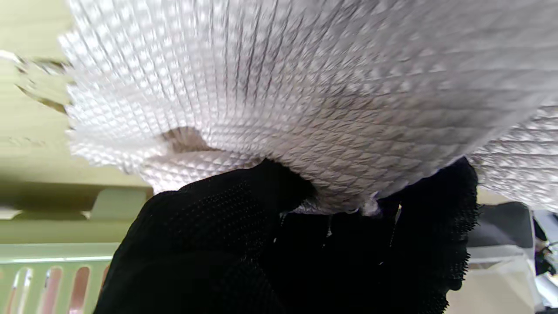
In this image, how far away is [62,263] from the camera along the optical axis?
19.7cm

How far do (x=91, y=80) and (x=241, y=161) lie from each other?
0.194 feet

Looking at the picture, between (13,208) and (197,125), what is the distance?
0.34m

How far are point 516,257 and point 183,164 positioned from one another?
815 mm

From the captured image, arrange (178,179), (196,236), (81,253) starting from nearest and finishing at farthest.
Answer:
(196,236) → (178,179) → (81,253)

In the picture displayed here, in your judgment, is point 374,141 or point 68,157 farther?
point 68,157

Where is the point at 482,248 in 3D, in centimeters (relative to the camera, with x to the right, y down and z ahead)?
(51.3, 21.1, 57.1)

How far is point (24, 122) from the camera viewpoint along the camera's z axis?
0.10 m

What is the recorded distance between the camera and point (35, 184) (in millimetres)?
213

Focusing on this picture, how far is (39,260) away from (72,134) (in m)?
0.15

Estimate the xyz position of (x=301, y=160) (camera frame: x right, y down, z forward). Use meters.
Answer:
(0.011, 0.000, 0.089)

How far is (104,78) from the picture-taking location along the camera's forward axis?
0.08m

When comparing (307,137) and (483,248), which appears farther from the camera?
(483,248)

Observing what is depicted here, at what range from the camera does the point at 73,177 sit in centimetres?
19.4

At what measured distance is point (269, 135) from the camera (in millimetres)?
92

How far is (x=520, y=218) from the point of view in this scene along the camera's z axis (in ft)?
1.92

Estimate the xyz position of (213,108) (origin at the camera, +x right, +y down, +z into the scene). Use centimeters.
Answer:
(-2.2, -2.0, 8.9)

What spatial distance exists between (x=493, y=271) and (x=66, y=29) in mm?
814

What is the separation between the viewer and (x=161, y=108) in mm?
92

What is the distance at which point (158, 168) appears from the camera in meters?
0.12

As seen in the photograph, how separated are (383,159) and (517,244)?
789mm

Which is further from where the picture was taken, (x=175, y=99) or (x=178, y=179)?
(x=178, y=179)

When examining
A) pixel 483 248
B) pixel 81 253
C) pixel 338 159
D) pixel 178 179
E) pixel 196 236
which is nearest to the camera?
pixel 196 236
